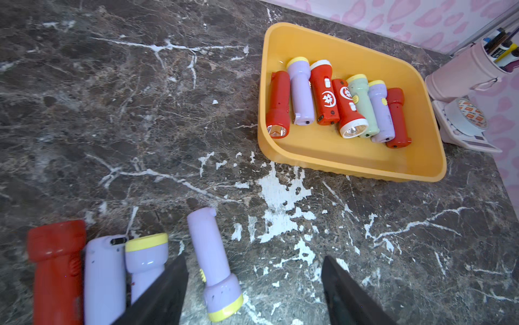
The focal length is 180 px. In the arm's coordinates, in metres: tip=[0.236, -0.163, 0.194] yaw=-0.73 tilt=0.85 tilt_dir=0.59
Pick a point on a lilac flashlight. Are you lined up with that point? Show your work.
Lilac flashlight: at (213, 262)
Going straight down, the gripper lands at: (222, 244)
Error right in the image ≈ -0.011 m
Error up in the image ≈ -0.018 m
Image right, in the arm's axes = (cos(yaw), sin(yaw)) = (cos(-0.73), sin(-0.73)) = (0.745, -0.667)
Image up, in the arm's axes = (-sin(yaw), cos(yaw)) = (0.667, 0.745)
Move = error right × image right + error up × image up = -0.011 × (0.745, -0.667) + (-0.018) × (0.667, 0.745) = (-0.020, -0.006) m
New position = tip + move = (0.236, -0.163) + (-0.020, -0.006) = (0.216, -0.169) m
Length of the move = √((-0.020)² + (-0.006)²) = 0.021 m
Lined up (within 0.02 m)? 0.021 ≥ 0.02, so no
